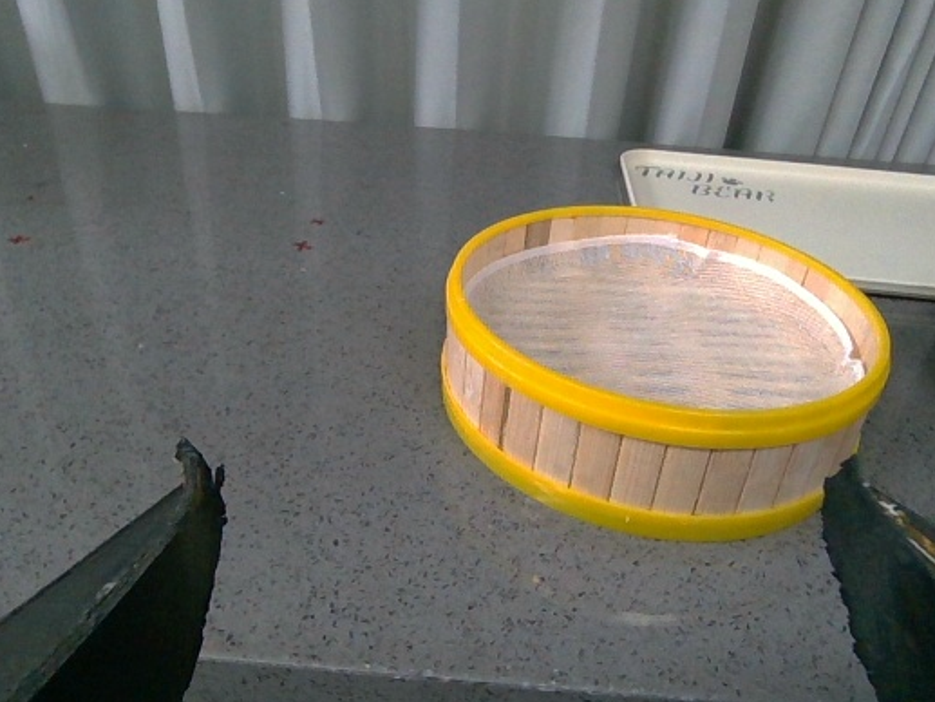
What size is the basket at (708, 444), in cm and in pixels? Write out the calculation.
Real span ≈ 18.6 cm
Edge pixels: (447, 320), (861, 423)
Apparent span = √((861 - 447)² + (423 - 320)²) = 427 px
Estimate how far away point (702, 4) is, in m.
0.726
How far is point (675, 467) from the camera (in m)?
0.291
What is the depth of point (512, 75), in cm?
79.7
